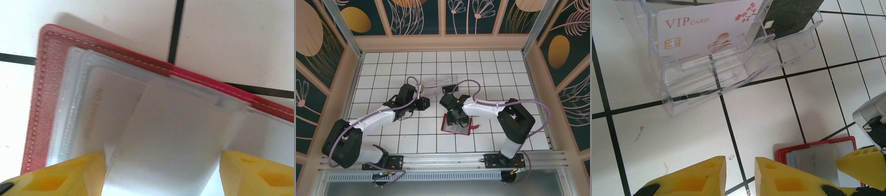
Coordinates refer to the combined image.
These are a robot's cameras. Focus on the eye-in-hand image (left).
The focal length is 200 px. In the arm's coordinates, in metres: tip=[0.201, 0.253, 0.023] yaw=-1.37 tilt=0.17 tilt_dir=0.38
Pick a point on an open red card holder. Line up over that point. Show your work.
Open red card holder: at (41, 94)
Where the gripper would land: (162, 156)
Offset right in the image ≈ -0.059 m
Offset up in the image ≈ 0.031 m
Image right, in the arm's axes = (cos(yaw), sin(yaw)) = (cos(-1.37), sin(-1.37)) = (0.199, -0.980)
Image up, in the arm's axes = (-sin(yaw), cos(yaw)) = (0.980, 0.199)
Move = offset right × image right + offset up × image up = -0.059 × (0.199, -0.980) + 0.031 × (0.980, 0.199) = (0.019, 0.064) m
New position = tip + move = (0.201, 0.253) + (0.019, 0.064) = (0.220, 0.317) m
Length of the move = √(0.019² + 0.064²) = 0.067 m
Already lined up (within 0.02 m)? 0.067 ≥ 0.02, so no
